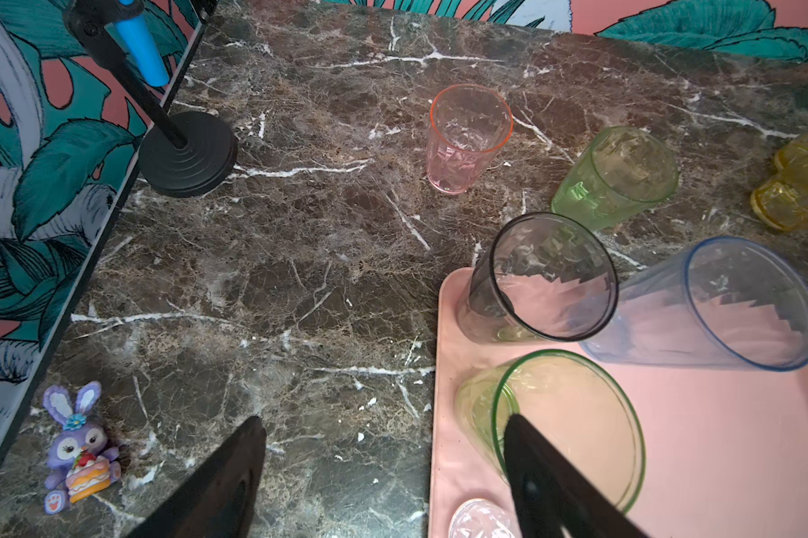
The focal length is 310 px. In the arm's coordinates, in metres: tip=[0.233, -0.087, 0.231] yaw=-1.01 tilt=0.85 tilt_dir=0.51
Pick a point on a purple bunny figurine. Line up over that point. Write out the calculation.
Purple bunny figurine: at (86, 468)
Going straight down, the gripper lands at: (366, 403)
Error right in the picture ≈ -0.226 m
Error up in the picture ≈ -0.041 m
Picture right, in the arm's axes = (cos(yaw), sin(yaw)) = (cos(-1.01), sin(-1.01)) = (0.532, -0.847)
Picture up, in the arm's axes = (-sin(yaw), cos(yaw)) = (0.847, 0.532)
Move = error right · picture right + error up · picture up = -0.226 · (0.532, -0.847) + (-0.041) · (0.847, 0.532) = (-0.155, 0.170) m
Goal = tip + move = (0.233, -0.087) + (-0.155, 0.170) = (0.078, 0.083) m
Length of the move = √((-0.155)² + 0.170²) = 0.230 m
Lined up already (within 0.02 m)? 0.230 ≥ 0.02, so no
